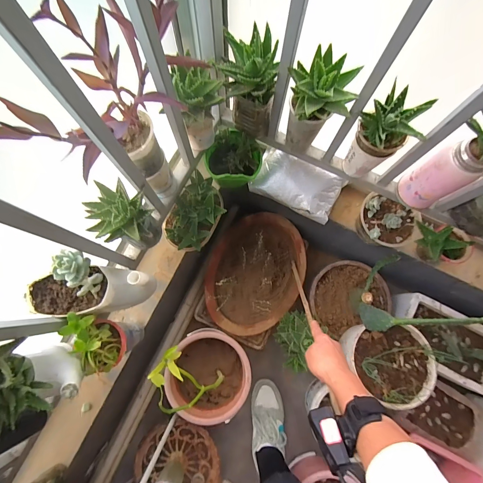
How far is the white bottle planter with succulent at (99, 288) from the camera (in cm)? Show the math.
Opposite edges: (33, 281), (148, 298)
Actual size ≈ 18.5 cm
Size in pixels = √((148 − 33)² + (298 − 281)²) = 116 px
Focal length ≈ 280 px
Depth = focal length × actual size ÷ size in pixels = 280 × 18.5 ÷ 116 = 44.7 cm
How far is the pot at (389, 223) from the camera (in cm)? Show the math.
Opposite edges: (360, 211), (413, 234)
Actual size ≈ 14.1 cm
Size in pixels = √((413 − 360)² + (234 − 211)²) = 58 px
Depth = focal length × actual size ÷ size in pixels = 280 × 14.1 ÷ 58 = 68.1 cm
